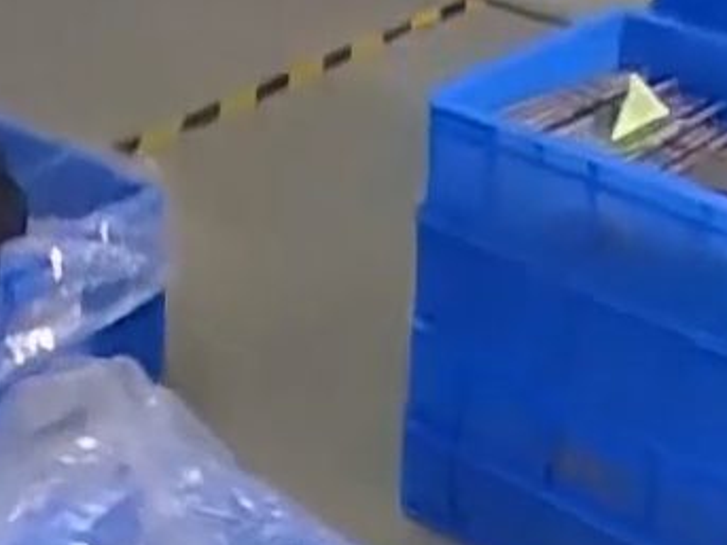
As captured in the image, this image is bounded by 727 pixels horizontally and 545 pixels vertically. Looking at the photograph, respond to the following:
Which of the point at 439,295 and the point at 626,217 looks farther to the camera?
the point at 439,295

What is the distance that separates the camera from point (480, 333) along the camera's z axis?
1.224 metres

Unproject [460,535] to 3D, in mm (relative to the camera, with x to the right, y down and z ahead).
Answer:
(90, 241, 1289)

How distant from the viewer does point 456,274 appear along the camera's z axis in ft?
3.919

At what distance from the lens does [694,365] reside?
3.502ft

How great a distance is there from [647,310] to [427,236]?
0.202m

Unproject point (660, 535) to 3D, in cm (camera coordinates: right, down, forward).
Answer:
(23.4, 20.7, 110.3)

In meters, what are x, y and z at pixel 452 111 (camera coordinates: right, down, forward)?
(0.071, -0.128, 1.133)

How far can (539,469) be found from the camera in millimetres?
1174

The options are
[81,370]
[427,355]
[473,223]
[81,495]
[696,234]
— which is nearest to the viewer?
[81,495]

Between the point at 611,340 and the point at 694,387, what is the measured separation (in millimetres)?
79

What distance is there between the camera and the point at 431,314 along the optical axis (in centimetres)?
125.5

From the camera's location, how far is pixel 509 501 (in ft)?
3.995

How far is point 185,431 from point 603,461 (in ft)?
1.361

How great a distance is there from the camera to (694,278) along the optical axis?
1041 mm

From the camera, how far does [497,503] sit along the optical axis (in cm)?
123.3

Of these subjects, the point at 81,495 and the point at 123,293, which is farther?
the point at 123,293

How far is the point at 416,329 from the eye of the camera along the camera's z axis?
4.177 ft

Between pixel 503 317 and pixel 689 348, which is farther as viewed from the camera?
pixel 503 317

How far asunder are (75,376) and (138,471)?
99 millimetres

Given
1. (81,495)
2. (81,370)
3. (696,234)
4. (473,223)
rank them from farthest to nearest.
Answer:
(473,223) > (696,234) > (81,370) > (81,495)

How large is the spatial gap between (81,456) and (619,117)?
54.0 cm

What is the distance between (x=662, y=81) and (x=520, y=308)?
0.230 meters
